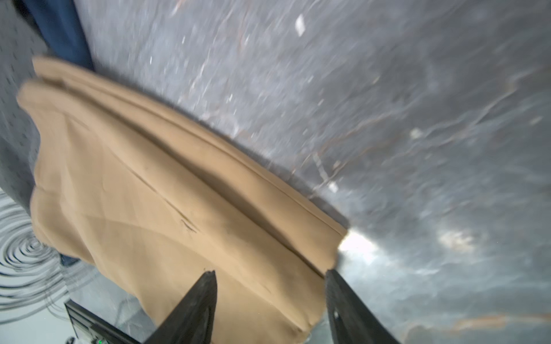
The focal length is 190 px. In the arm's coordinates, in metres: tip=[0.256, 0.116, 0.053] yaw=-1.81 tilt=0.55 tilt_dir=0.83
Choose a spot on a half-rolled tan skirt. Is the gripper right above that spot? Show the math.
Half-rolled tan skirt: pixel (152, 201)
Spot straight below the gripper: (304, 236)
Gap right in the image ≈ -0.151 m
Gap up in the image ≈ 0.002 m
Image right, in the arm's axes = (cos(yaw), sin(yaw)) = (cos(-1.81), sin(-1.81)) = (-0.237, -0.972)
Image up, in the arm's axes = (-sin(yaw), cos(yaw)) = (0.972, -0.237)
Move = gap right × image right + gap up × image up = -0.151 × (-0.237, -0.972) + 0.002 × (0.972, -0.237) = (0.038, 0.146) m
Target = tip + move = (0.256, 0.116) + (0.038, 0.146) = (0.294, 0.262) m
Distance to move = √(0.038² + 0.146²) = 0.151 m
Lined up (within 0.02 m)? 0.151 ≥ 0.02, so no
